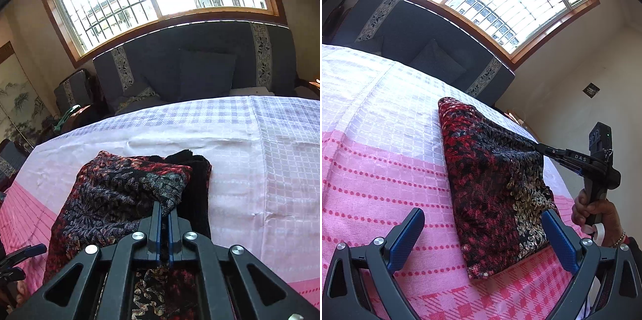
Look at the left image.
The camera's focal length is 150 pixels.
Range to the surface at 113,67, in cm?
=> The surface at 113,67 sits about 102.8 cm away.
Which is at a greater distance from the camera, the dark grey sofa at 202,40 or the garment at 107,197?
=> The dark grey sofa is more distant.
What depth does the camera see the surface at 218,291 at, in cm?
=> It's about 3.6 cm away.
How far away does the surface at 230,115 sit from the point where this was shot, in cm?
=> I'd estimate 26.0 cm.
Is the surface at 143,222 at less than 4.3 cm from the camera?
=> No.
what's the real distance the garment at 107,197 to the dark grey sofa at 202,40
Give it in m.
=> It comes to 1.012 m.
